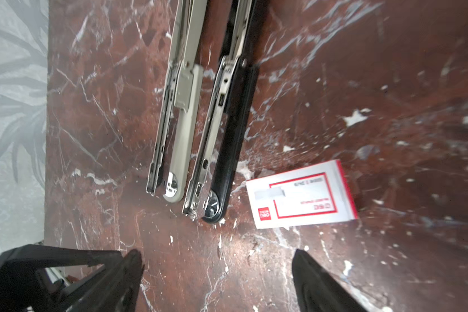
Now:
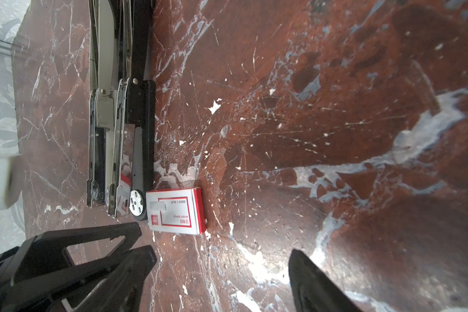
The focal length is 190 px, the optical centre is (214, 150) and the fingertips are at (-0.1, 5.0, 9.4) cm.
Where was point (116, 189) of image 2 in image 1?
[191, 183]
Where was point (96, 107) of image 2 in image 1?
[177, 82]
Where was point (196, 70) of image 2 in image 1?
[333, 65]
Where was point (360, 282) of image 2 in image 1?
out of view
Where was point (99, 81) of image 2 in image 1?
[185, 51]
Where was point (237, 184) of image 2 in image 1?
[371, 221]
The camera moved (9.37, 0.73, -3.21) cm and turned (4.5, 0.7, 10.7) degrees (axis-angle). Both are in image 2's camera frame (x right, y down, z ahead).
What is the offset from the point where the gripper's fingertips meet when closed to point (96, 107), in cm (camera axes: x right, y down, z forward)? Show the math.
In image 1: (177, 82)
Lens distortion: small
Corrected for the turn = (177, 82) rotated by (-4.5, -0.7, -10.7) degrees = (165, 106)
Shift in x = 165 - 96 = 69 px
Pixels from centre = 165 - 214 = -49 px
Depth = (focal length * move right - pixels from centre * move ahead) / shift = (190 * 9.37 - (-49) * (-3.21)) / 69 = (1780.3 - 157.29) / 69 = 1623.01 / 69 = 23.5 cm
Right of the camera ≈ -14.6 cm
Down from the camera ≈ -5.0 cm
Offset = (right, down, depth) - fingertips = (-14.6, -5.0, 23.5) - (-0.1, 5.0, 9.4) = (-14.5, -10.0, 14.1) cm
If I closed now, would that point be between the fingertips? no
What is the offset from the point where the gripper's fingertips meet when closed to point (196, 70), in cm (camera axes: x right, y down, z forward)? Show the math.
In image 1: (333, 65)
Lens distortion: small
Corrected for the turn = (333, 65) rotated by (-4.5, -0.7, -10.7) degrees = (310, 64)
Shift in x = 310 - 196 = 114 px
Pixels from centre = 310 - 214 = 96 px
Depth = (focal length * move right - pixels from centre * move ahead) / shift = (190 * 9.37 - 96 * (-3.21)) / 114 = (1780.3 - (-308.16)) / 114 = 2088.46 / 114 = 18.3 cm
Right of the camera ≈ -1.8 cm
Down from the camera ≈ -7.2 cm
Offset = (right, down, depth) - fingertips = (-1.8, -7.2, 18.3) - (-0.1, 5.0, 9.4) = (-1.7, -12.2, 8.9) cm
If I closed now, would that point be between the fingertips? no
